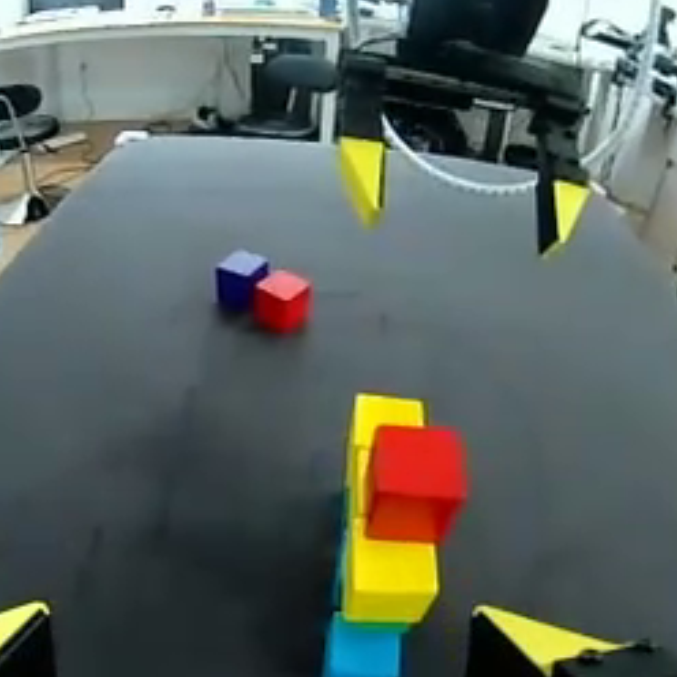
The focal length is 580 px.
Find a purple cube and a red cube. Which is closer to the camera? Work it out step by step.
Purple cube: pixel (236, 277), depth: about 43.6 cm
Red cube: pixel (416, 476), depth: about 18.9 cm
Comparison: 18.9 < 43.6
Closer to the camera: red cube
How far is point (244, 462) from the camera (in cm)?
34.3
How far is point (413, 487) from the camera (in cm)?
18.6
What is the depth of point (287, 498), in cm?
32.5
